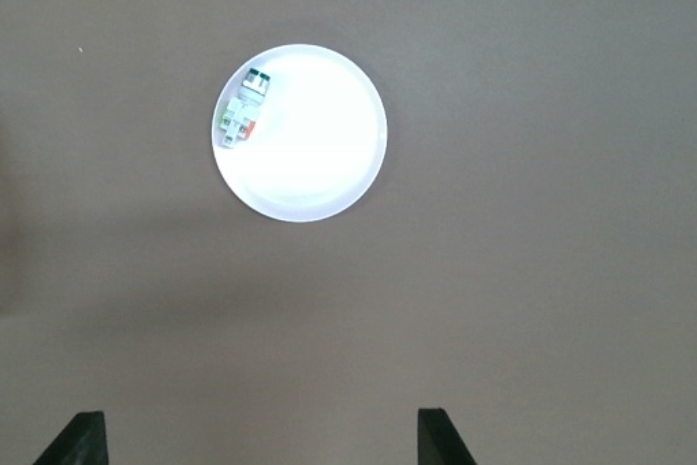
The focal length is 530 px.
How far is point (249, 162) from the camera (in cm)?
57.9
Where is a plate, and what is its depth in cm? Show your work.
Position in the image: (310, 157)
Edges: (299, 44), (299, 222)
Size in the image = 222 − 44 = 178 px
True size ≈ 18.7 cm
Distance from the camera = focal length × true size / size in the image = 530 × 18.7 / 178 = 55.7 cm
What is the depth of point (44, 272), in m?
0.608
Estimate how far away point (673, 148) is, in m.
0.566
